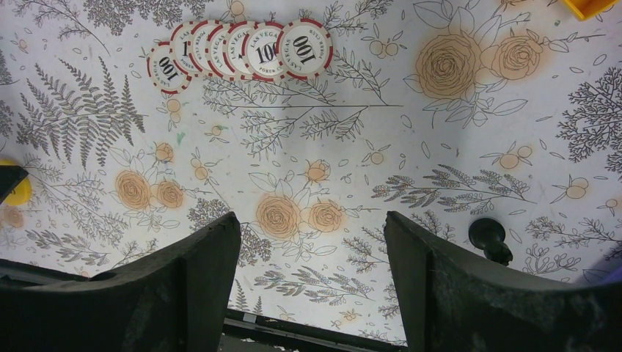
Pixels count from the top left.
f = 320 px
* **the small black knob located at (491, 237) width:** 38 millimetres
